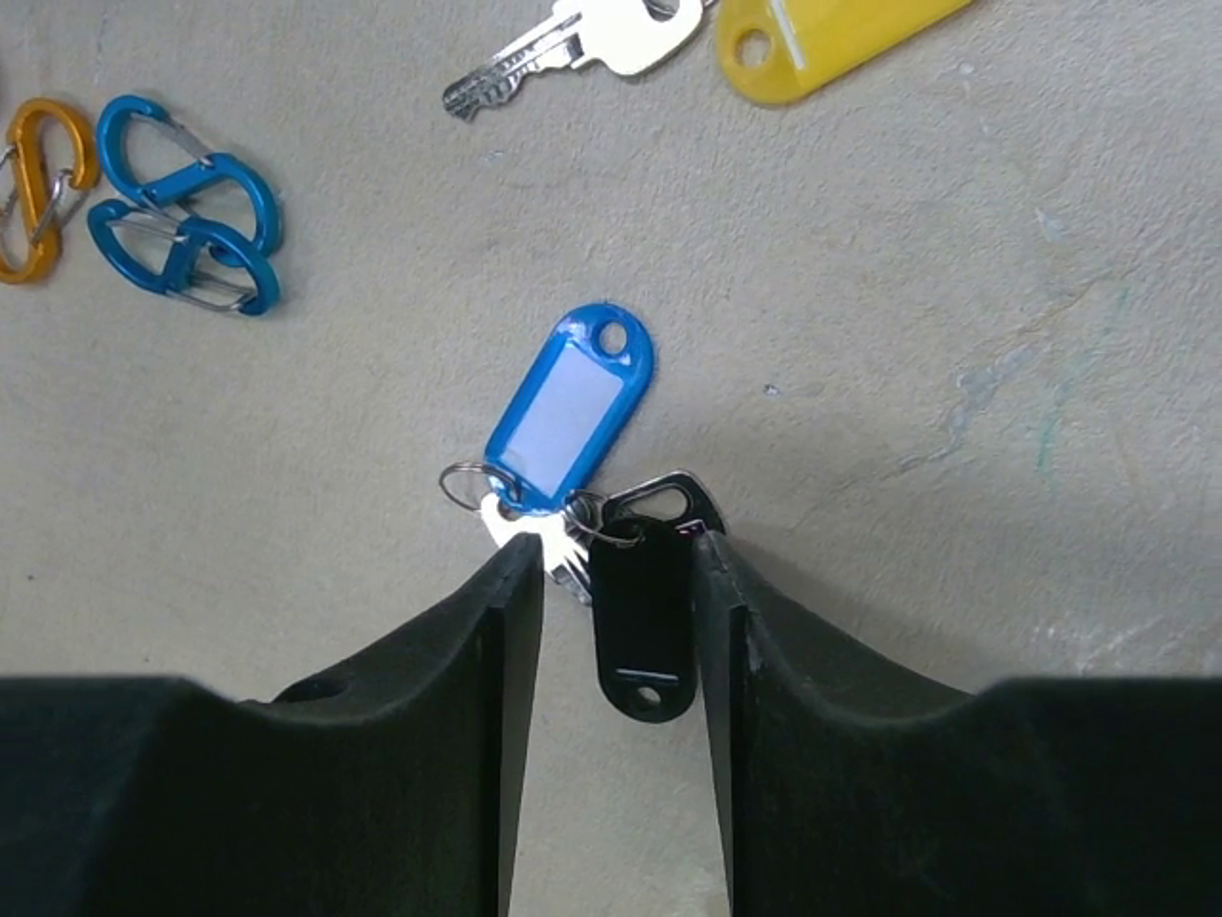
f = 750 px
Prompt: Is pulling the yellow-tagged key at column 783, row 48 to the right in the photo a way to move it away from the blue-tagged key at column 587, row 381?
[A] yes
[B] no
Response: A

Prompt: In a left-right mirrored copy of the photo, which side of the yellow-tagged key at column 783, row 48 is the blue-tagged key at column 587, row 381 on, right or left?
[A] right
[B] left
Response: A

